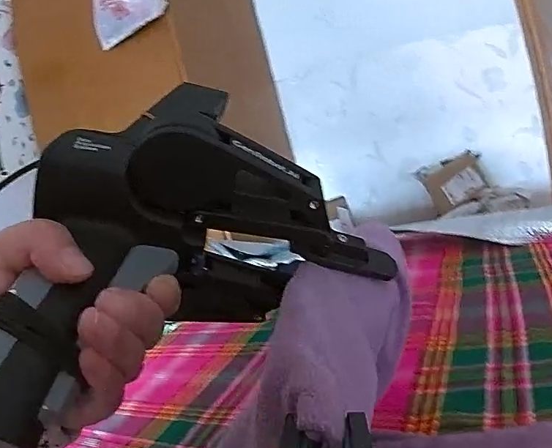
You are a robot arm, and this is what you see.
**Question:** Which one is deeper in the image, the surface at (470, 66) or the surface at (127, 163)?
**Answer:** surface at (470, 66)

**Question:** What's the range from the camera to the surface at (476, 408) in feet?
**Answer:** 1.0

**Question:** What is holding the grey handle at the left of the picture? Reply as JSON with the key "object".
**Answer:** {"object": "hand"}

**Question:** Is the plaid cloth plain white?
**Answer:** No, it's multicoloured.

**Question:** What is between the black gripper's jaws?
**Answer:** A fuzzy purple cloth.

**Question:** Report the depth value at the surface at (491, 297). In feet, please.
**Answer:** 1.6

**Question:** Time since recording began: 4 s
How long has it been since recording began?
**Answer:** It has been 4 seconds since recording began.

